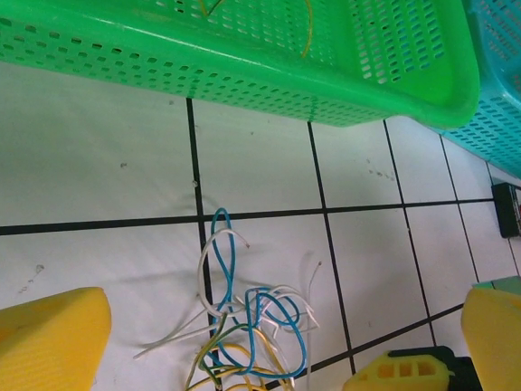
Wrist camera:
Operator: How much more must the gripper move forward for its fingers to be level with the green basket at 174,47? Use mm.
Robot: Approx. 55 mm.
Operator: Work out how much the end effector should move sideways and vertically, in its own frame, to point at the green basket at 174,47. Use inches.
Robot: You'd move 1.4 in left and 2.3 in up.
